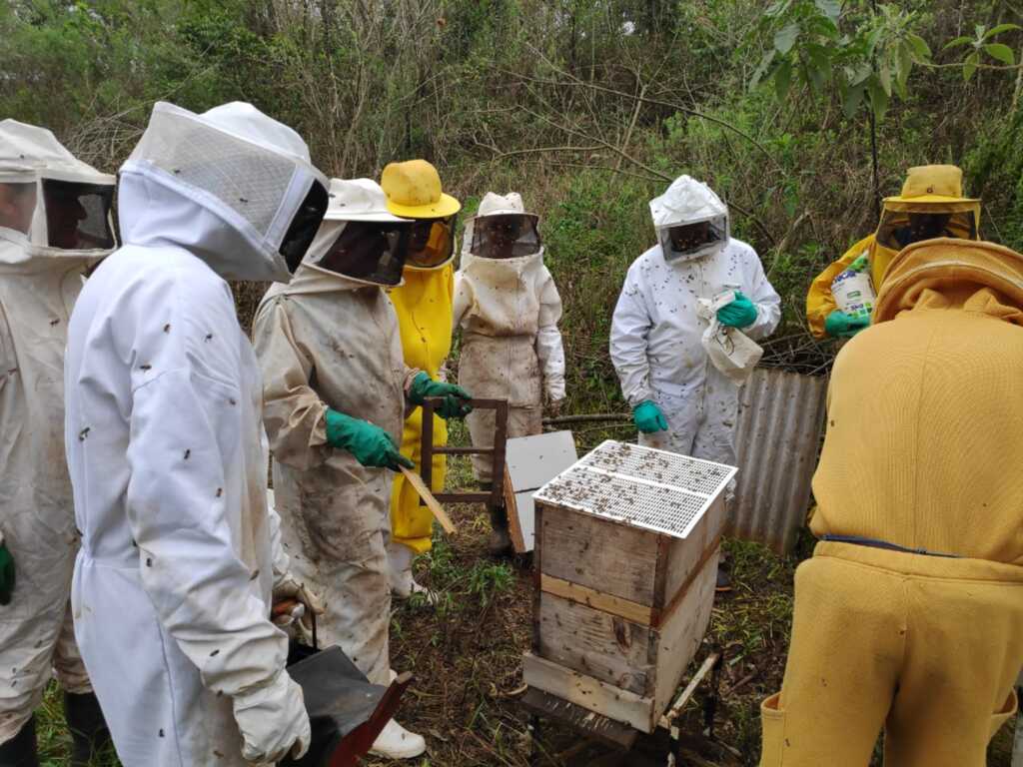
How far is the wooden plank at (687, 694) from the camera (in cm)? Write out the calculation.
Edge pixels: (721, 652), (664, 729)
Actual span ≈ 34.4 cm
Span in the image = √((721 - 664)² + (729 - 652)²) = 96 px
Focal length ≈ 680 px
Distance = focal length · actual span / span in the image = 680 · 34.4 / 96 = 243.7 cm
